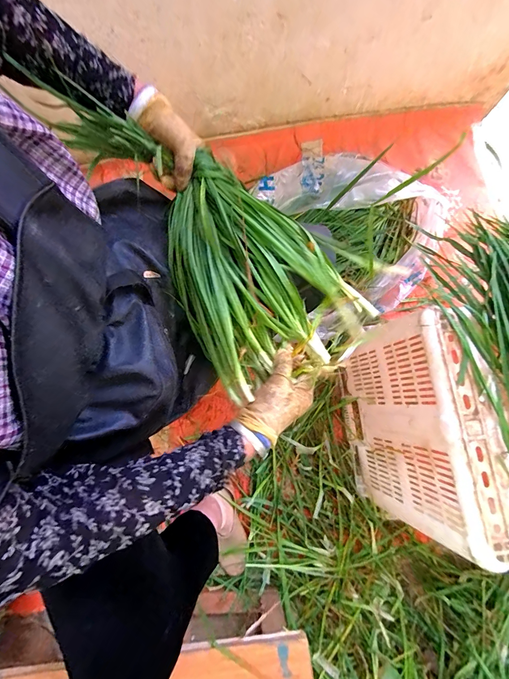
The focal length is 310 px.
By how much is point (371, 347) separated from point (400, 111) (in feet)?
2.280

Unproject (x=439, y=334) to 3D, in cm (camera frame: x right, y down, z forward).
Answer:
(29.2, -0.9, 49.6)

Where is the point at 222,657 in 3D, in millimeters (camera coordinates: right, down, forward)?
(-47, 458, 454)

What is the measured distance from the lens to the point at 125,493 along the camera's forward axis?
29.9 cm

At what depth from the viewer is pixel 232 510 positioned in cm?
68.1

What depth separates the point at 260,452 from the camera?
356 mm

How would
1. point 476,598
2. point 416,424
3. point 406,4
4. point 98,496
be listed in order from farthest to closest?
point 476,598 > point 406,4 > point 416,424 > point 98,496

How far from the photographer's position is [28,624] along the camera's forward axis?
667 mm

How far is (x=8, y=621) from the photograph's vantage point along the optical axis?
0.655m

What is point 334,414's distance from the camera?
0.789 m

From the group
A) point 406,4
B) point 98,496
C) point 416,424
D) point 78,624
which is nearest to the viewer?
point 98,496

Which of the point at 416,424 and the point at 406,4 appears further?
the point at 406,4

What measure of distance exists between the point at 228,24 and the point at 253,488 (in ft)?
3.277

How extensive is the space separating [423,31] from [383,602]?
1.259 meters

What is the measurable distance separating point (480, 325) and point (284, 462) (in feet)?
1.657

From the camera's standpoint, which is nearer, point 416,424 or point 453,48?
point 416,424

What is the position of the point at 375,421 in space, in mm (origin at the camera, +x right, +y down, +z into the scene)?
(261, 178, 681)

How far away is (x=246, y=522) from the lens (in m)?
0.712

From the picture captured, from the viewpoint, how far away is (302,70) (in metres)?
0.701

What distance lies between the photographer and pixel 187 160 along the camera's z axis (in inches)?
16.12

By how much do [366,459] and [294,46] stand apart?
3.039ft

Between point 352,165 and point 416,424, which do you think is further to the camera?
point 352,165

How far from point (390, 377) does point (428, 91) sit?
782 mm
